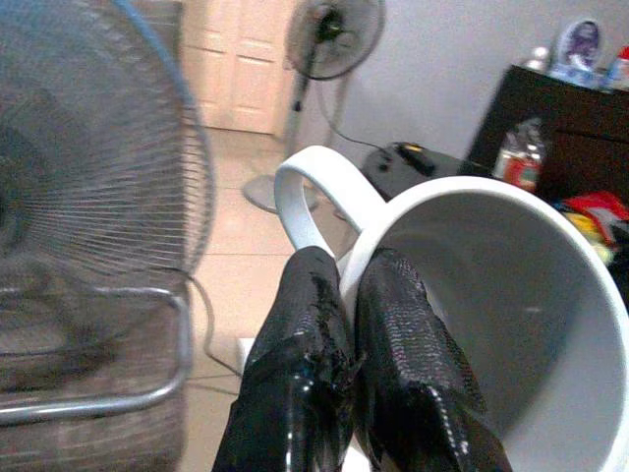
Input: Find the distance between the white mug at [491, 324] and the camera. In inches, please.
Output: 5.2 inches
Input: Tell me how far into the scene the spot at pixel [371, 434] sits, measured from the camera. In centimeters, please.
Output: 6.3 centimeters
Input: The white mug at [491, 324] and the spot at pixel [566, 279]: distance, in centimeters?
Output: 3.3 centimeters
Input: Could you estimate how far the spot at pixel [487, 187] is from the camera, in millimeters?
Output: 96 millimeters
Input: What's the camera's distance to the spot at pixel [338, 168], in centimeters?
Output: 10.2 centimeters
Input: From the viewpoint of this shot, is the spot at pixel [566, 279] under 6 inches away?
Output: yep
